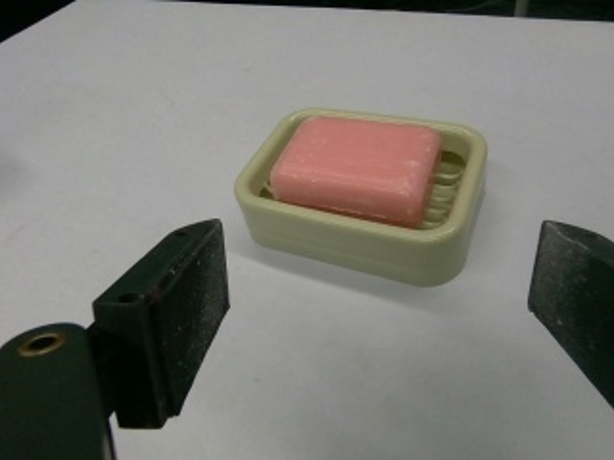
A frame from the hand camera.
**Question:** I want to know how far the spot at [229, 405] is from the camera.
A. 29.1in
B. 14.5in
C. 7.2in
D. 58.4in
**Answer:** C. 7.2in

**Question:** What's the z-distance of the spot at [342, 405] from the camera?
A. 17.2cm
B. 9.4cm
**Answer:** A. 17.2cm

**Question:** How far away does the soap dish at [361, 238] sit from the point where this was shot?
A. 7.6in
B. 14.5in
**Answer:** A. 7.6in

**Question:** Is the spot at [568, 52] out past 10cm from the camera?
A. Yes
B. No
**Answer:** A. Yes

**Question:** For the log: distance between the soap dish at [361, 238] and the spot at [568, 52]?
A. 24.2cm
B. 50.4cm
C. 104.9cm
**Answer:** A. 24.2cm

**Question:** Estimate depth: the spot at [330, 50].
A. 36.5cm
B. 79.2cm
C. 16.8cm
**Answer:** A. 36.5cm

